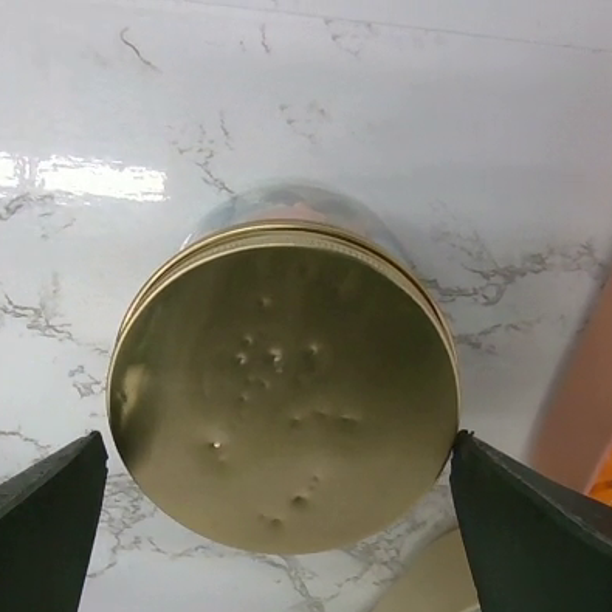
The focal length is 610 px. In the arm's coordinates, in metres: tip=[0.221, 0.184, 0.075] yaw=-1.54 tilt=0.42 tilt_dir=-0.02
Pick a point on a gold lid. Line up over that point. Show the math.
Gold lid: pixel (285, 402)
Where the gripper would land: (277, 453)
Offset right in the image ≈ 0.002 m
Offset up in the image ≈ 0.016 m
Image right, in the arm's axes = (cos(yaw), sin(yaw)) = (cos(-1.54), sin(-1.54)) = (0.031, -1.000)
Image up, in the arm's axes = (-sin(yaw), cos(yaw)) = (1.000, 0.031)
Move = offset right × image right + offset up × image up = 0.002 × (0.031, -1.000) + 0.016 × (1.000, 0.031) = (0.016, -0.002) m
Target = tip + move = (0.221, 0.184) + (0.016, -0.002) = (0.237, 0.182) m
Distance to move = √(0.016² + (-0.002)²) = 0.016 m
Lined up before the move (within 0.02 m)? 0.016 < 0.02, so yes
